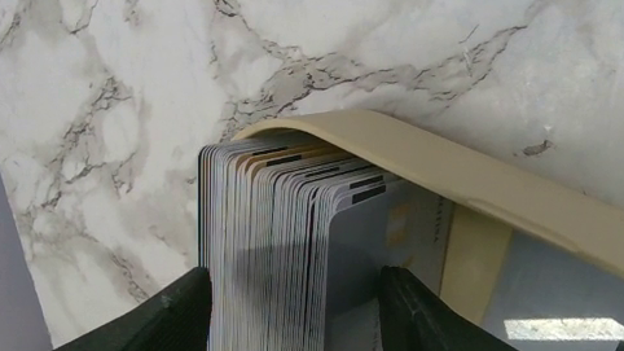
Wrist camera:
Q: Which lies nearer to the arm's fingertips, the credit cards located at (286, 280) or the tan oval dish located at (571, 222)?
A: The credit cards
